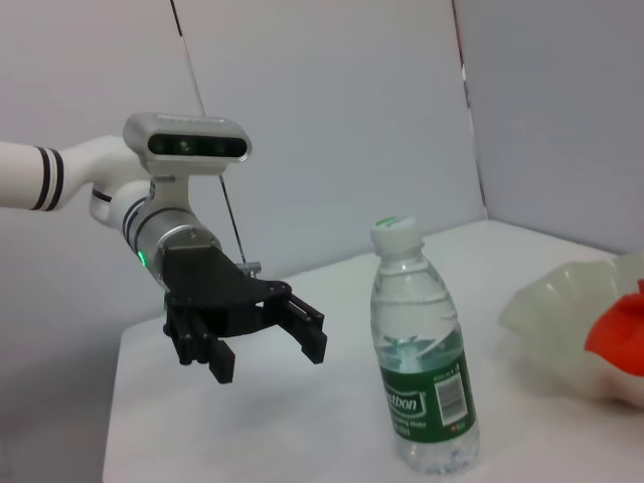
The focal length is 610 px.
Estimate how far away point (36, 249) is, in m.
0.85
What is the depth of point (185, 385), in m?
0.66
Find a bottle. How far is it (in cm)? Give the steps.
Pixel: (417, 336)
Edges: (377, 354), (461, 337)
Size in the image = sqrt((461 - 377)^2 + (354 - 337)^2) = 86 px
Physical size: about 5.7 cm
Depth = focal length * physical size / size in the image = 610 * 5.7 / 86 = 40.4 cm
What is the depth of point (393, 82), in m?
0.93
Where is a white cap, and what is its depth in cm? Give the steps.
Pixel: (394, 233)
Edges: (372, 241), (419, 228)
Size in the image = sqrt((419 - 372)^2 + (241 - 228)^2) = 49 px
Physical size: about 3.1 cm
Depth = focal length * physical size / size in the image = 610 * 3.1 / 49 = 38.6 cm
